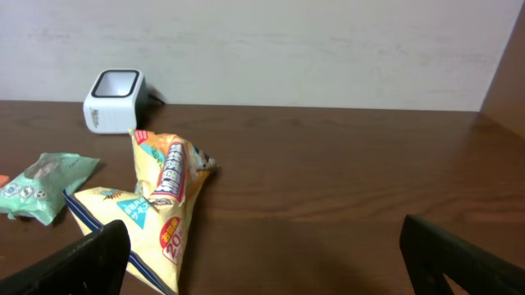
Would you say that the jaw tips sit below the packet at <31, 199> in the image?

Yes.

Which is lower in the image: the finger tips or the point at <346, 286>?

The point at <346, 286> is lower in the image.

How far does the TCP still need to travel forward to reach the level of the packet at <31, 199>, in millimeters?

164 mm more.

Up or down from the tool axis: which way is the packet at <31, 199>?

Move the gripper down.

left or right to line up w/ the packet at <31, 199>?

That's left.

